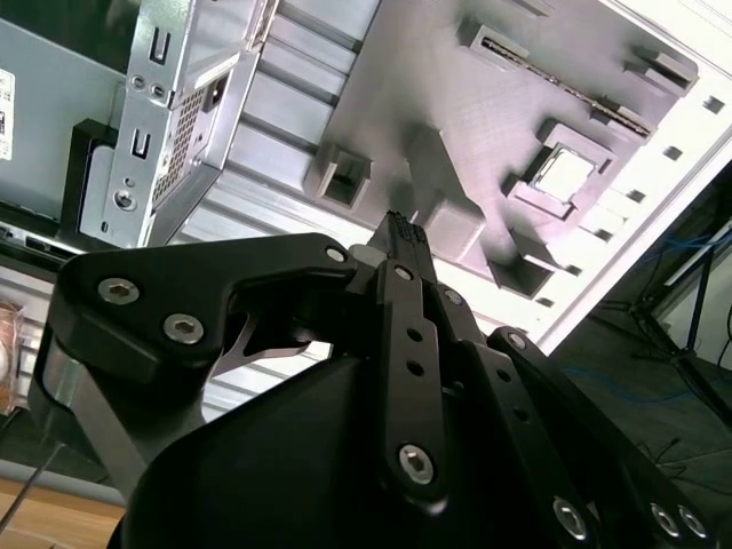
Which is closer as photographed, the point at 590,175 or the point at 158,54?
the point at 158,54

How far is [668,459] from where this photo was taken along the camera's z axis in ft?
6.397

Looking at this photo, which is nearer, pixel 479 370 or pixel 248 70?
pixel 479 370

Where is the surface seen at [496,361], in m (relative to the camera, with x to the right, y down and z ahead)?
(0.029, 0.020, 0.099)

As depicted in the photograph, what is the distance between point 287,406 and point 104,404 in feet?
0.093

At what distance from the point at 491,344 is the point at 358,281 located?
0.039 meters

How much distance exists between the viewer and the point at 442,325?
115 mm

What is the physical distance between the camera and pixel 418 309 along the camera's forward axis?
0.106 meters

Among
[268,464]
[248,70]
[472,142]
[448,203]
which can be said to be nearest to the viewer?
[268,464]

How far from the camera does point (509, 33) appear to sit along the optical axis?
29.7 cm

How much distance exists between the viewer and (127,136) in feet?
0.561

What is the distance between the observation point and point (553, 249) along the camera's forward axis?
0.388 metres

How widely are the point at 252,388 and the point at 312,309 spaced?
410 millimetres

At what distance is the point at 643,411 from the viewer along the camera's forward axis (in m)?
1.765

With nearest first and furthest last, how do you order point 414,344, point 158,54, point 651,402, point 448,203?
point 414,344 → point 158,54 → point 448,203 → point 651,402

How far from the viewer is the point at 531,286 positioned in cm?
37.1

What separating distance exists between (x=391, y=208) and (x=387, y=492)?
1.051 feet

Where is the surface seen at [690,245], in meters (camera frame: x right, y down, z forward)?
(0.954, -0.079, 1.313)

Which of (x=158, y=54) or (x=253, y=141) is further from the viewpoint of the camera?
(x=253, y=141)

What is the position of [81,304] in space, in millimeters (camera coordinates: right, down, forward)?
(-44, 5, 70)

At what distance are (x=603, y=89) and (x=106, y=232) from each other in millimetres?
324

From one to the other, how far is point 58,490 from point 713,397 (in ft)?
4.815

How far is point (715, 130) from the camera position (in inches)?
13.32
